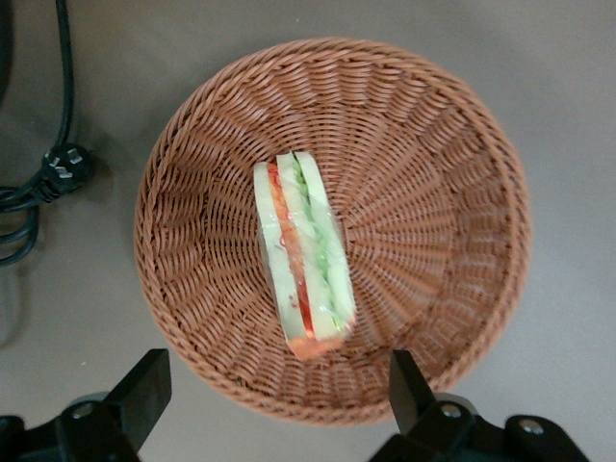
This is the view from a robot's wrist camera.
[request] Work out how far pixel (226, 235) is from the camera's viewpoint. Give it in mm. Roughly is fine.
[reply] 316 mm.
[request] What's the distance from my viewpoint to pixel (260, 120)? Give it in mm. Roughly is fine.
[reply] 300 mm.
[request] Tell me the distance from the viewpoint to pixel (136, 247). Give it in mm. Roughly is fine.
[reply] 278 mm.
[request] So how far away from us is pixel (197, 73) in this picture? Give it in mm. Roughly is fine.
[reply] 308 mm.
[request] Where along the depth axis is pixel (211, 312), counting from the camera? Give it in mm. Roughly is fine.
[reply] 316 mm.
